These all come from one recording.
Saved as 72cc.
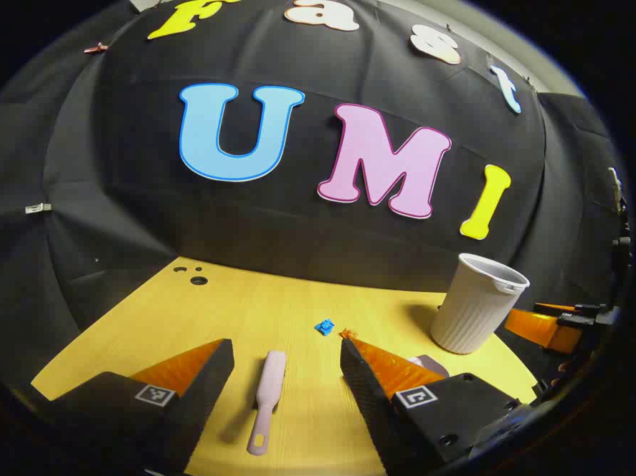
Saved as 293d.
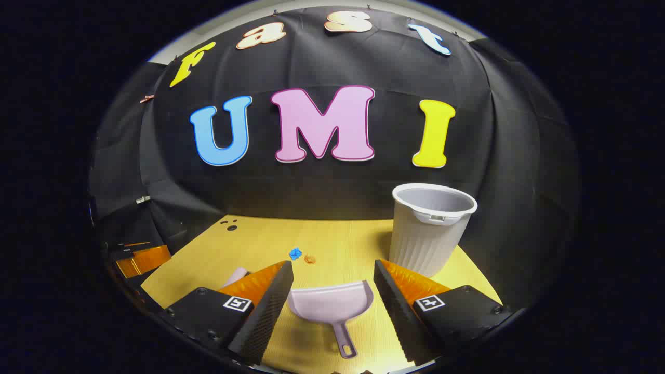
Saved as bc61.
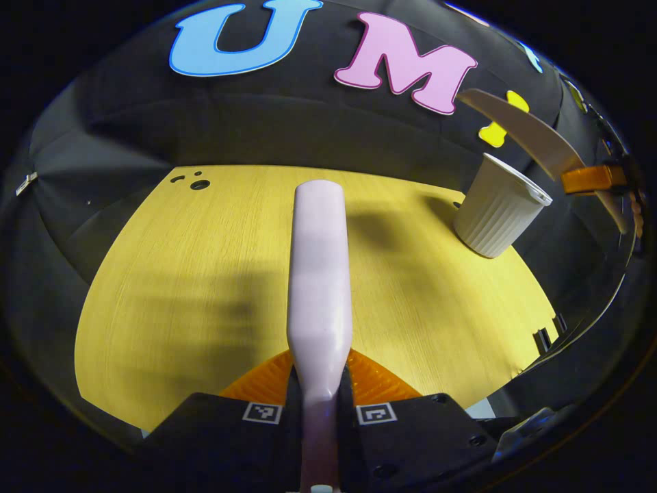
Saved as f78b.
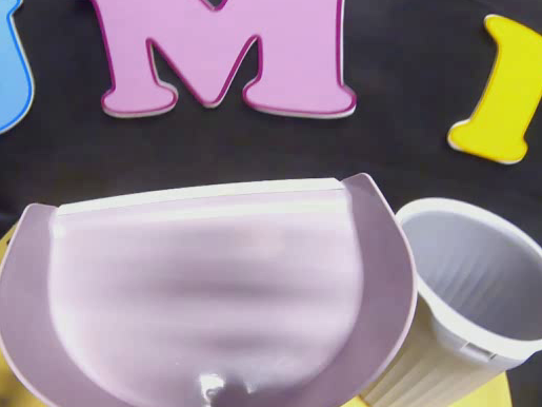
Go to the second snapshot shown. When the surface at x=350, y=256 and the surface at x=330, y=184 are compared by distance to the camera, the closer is the surface at x=350, y=256.
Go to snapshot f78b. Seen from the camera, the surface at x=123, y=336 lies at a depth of 144 mm.
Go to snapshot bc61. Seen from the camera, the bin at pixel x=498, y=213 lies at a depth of 374 mm.
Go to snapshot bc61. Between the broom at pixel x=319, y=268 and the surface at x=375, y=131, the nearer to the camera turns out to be the broom at pixel x=319, y=268.
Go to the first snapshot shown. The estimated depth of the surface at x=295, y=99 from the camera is 460 mm.
